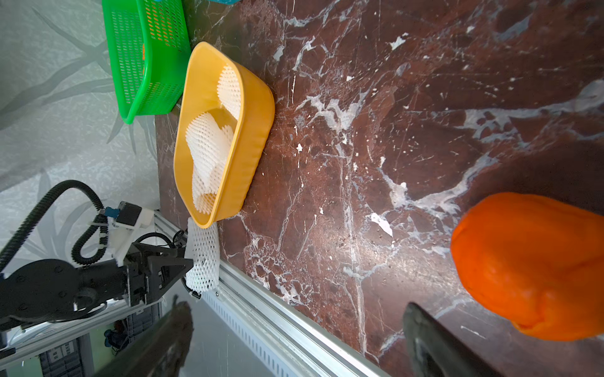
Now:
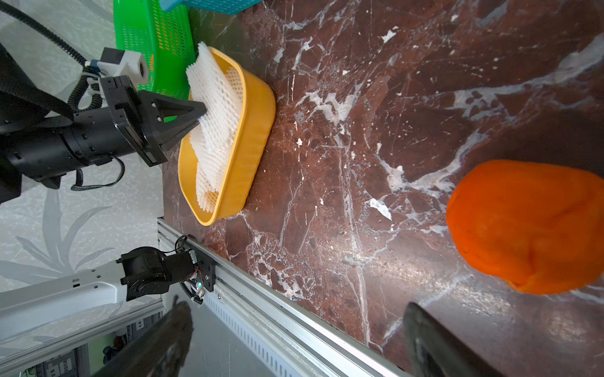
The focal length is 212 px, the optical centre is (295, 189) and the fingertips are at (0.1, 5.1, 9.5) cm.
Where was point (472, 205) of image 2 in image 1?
[481, 244]
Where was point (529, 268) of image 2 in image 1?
[536, 315]
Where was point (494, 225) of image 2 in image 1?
[502, 270]
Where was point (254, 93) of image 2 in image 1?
[252, 96]
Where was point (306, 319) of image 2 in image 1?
[304, 324]
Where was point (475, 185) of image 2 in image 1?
[484, 221]
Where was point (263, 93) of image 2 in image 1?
[261, 95]
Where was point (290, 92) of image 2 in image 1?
[291, 94]
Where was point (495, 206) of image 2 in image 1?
[505, 251]
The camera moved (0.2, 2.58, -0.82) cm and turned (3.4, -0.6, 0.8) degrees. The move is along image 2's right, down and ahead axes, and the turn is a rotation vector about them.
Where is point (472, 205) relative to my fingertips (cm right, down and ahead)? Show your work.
Match in image 1: (481, 244)
Lens distortion: small
With the camera's turn undone = (481, 244) rotated by (-3.4, 0.6, -0.8) degrees = (489, 256)
Shift in y = 256 - 205 = 51 px
Pixels from centre = 256 - 189 = 67 px
Depth = (focal length * move down - pixels from centre * move ahead) / shift = (212 * 2.58 - 67 * (-0.82)) / 51 = (546.96 - (-54.94)) / 51 = 601.9 / 51 = 11.8 cm
Right of the camera = (x - centre x) * depth / focal length = (472 - 295) * 11.8 / 212 = 9.9 cm
Down from the camera = (y - centre y) * depth / focal length = (205 - 189) * 11.8 / 212 = 0.9 cm
From the fingertips = (right, down, depth) - fingertips = (9.9, 0.9, 11.8) - (0.1, 5.1, 9.5) = (9.8, -4.2, 2.3) cm
Between the fingers? no
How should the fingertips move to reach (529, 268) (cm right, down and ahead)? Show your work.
Match in image 1: (536, 315)
Lens distortion: small
With the camera's turn undone = (536, 315) rotated by (-3.4, 0.6, -0.8) degrees = (552, 331)
Shift in y = 331 - 268 = 63 px
Pixels from centre = 331 - 189 = 142 px
Depth = (focal length * move down - pixels from centre * move ahead) / shift = (212 * 2.58 - 142 * (-0.82)) / 63 = (546.96 - (-116.44)) / 63 = 663.4 / 63 = 10.5 cm
Right of the camera ~ 11.6 cm
Down from the camera ~ 3.6 cm
From the fingertips = (right, down, depth) - fingertips = (11.6, 3.6, 10.5) - (0.1, 5.1, 9.5) = (11.5, -1.5, 1.0) cm
Between the fingers? no
